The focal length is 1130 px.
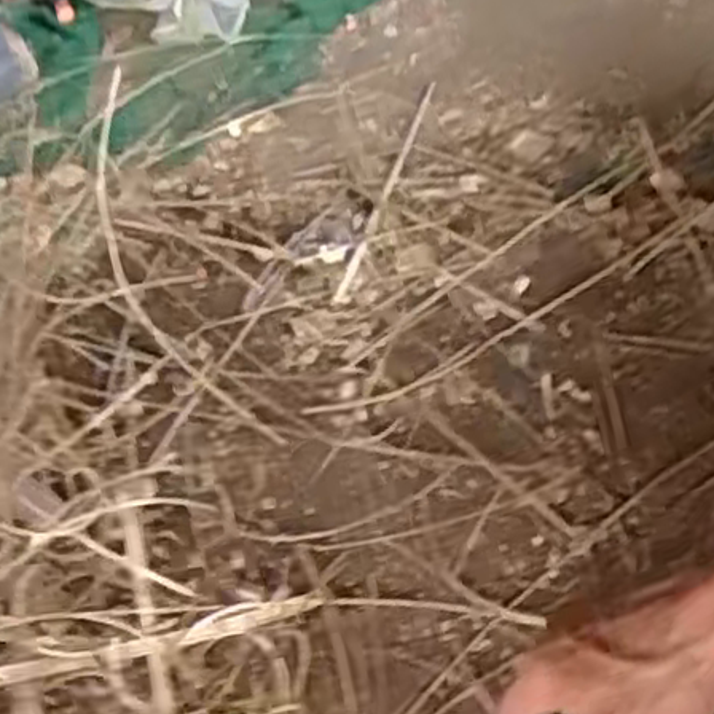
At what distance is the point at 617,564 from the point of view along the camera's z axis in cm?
90.1

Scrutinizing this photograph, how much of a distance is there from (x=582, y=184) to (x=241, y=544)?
512 millimetres

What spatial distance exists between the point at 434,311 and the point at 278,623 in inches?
13.60

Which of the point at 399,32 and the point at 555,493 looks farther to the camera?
the point at 399,32

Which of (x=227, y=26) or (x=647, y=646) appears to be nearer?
(x=647, y=646)

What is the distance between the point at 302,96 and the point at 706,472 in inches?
23.95

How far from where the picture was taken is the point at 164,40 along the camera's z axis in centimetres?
130.8

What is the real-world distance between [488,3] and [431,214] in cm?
36.0

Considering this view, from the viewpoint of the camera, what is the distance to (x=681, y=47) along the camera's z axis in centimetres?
130.9

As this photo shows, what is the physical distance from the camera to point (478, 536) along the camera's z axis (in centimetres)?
92.0

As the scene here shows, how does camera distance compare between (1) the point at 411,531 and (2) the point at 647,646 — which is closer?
(2) the point at 647,646

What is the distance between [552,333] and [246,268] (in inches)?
11.83

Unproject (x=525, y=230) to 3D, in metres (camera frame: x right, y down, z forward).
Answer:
(0.163, -0.119, 1.126)

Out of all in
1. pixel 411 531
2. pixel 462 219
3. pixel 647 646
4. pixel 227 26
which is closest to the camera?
pixel 647 646

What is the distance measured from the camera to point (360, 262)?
1.10m

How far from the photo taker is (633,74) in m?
1.28

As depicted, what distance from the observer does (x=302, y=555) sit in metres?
0.91

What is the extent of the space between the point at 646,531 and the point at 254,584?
12.76 inches

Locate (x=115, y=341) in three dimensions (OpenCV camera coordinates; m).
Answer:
(-0.224, -0.011, 1.064)

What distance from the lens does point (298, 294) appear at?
3.594 feet

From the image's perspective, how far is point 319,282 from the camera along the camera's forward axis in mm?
1098

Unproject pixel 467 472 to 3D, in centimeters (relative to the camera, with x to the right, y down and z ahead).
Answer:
(9.4, 9.9, 95.2)

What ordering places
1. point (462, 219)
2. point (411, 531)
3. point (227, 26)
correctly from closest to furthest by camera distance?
1. point (411, 531)
2. point (462, 219)
3. point (227, 26)
